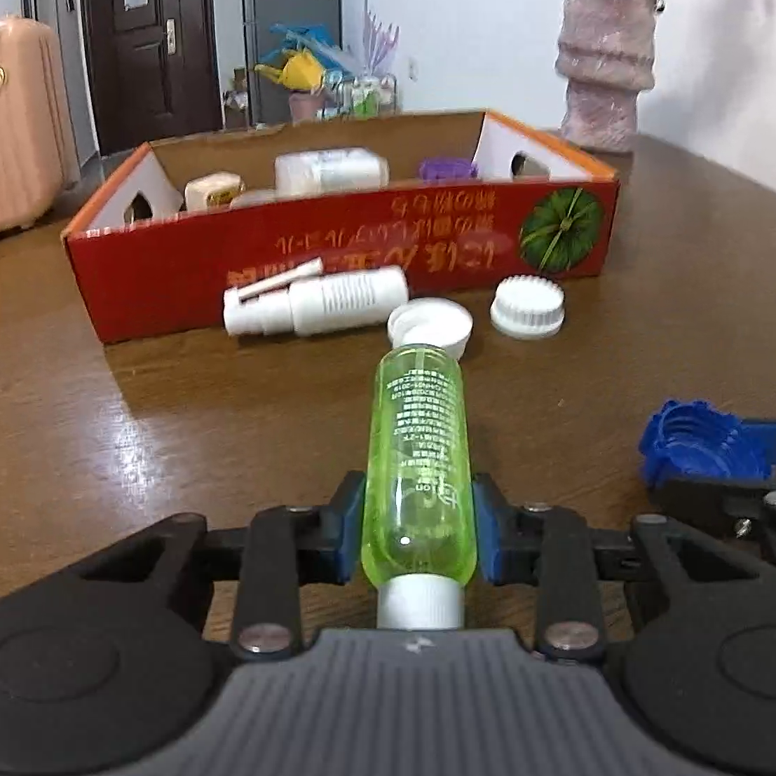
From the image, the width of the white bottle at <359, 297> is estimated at 2.8 centimeters.
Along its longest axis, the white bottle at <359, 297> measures 9.6 centimeters.
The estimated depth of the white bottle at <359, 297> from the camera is 26.3 centimeters.
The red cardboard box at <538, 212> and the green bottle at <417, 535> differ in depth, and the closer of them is the green bottle.
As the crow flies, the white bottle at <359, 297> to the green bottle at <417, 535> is 16.0 centimeters.
